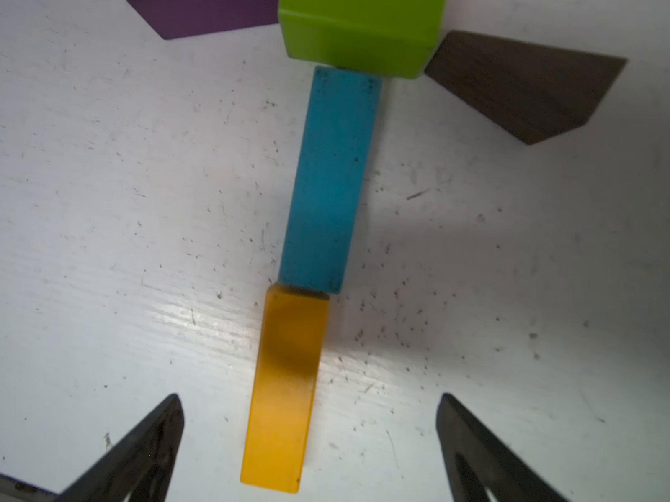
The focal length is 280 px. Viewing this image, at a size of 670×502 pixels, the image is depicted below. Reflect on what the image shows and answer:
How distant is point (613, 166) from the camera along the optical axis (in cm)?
14.2

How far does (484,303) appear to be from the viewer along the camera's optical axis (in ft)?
0.479

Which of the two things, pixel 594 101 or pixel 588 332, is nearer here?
pixel 594 101

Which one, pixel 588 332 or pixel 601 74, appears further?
pixel 588 332

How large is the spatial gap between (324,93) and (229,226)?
7.3 centimetres

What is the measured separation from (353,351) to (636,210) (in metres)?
0.147

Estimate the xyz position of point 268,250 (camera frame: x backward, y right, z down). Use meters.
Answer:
(-0.140, -0.034, 0.000)

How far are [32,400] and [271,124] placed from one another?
192 millimetres

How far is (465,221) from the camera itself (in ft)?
0.467

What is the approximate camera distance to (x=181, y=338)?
0.143 metres

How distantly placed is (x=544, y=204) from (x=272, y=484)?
181mm

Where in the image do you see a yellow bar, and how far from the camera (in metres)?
(286, 391), 0.131 metres

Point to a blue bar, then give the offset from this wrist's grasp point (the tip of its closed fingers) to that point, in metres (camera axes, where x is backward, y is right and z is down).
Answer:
(331, 178), offset (-0.028, 0.006, -0.079)

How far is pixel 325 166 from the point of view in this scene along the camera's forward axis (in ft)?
0.403

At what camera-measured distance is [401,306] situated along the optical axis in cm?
14.5

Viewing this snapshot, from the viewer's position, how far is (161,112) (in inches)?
5.21

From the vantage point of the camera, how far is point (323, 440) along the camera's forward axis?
5.91 inches

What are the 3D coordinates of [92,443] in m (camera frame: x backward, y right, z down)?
(-0.146, -0.135, 0.100)
